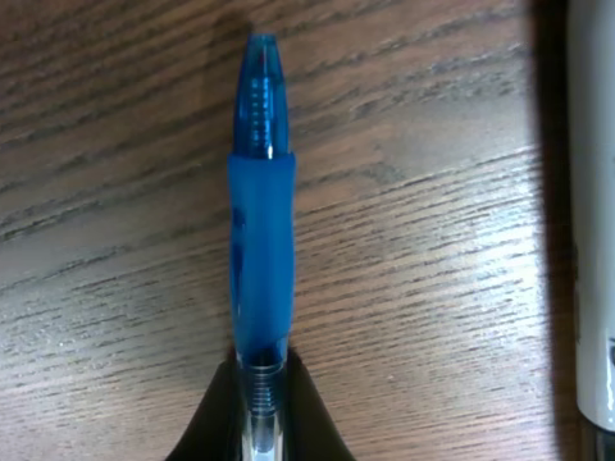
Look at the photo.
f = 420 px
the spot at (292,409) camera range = 7.0 centimeters.
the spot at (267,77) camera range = 6.2 centimeters.
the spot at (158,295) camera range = 8.4 centimeters.
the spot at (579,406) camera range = 9.3 centimeters.
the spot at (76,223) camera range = 7.6 centimeters.
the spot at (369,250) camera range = 8.1 centimeters.
